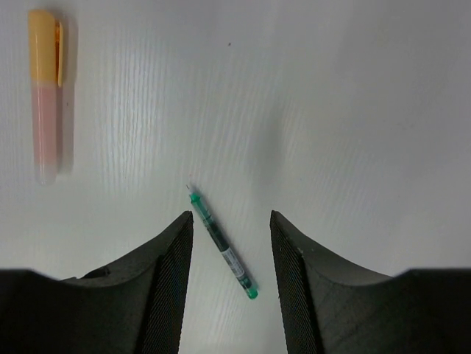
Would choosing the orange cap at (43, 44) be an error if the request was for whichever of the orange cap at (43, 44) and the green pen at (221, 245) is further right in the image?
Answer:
yes
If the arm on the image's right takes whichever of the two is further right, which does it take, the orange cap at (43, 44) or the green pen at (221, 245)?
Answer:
the green pen
